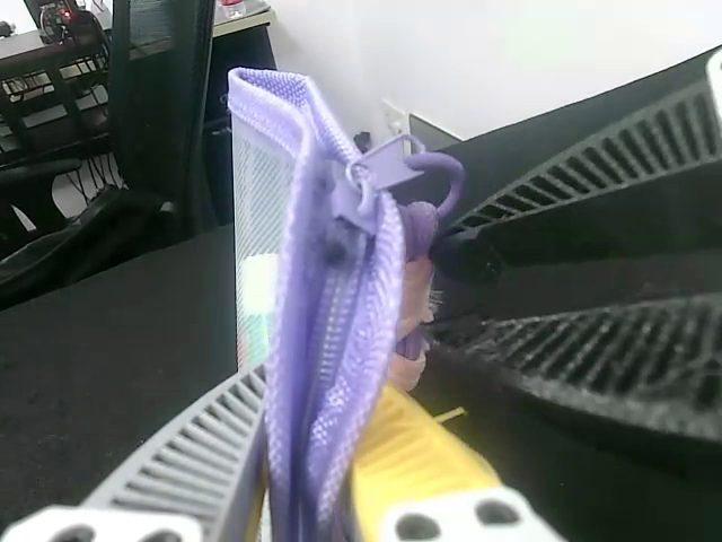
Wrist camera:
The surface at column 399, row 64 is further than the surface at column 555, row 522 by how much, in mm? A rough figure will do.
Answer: around 1009 mm
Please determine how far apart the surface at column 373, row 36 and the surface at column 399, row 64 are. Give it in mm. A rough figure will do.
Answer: around 112 mm
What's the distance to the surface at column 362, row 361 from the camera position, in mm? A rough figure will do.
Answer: around 93 mm
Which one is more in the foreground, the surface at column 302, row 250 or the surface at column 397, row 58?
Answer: the surface at column 302, row 250
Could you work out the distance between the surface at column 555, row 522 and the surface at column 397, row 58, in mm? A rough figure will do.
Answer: around 1184 mm
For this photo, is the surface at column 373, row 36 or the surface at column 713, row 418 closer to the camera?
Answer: the surface at column 713, row 418
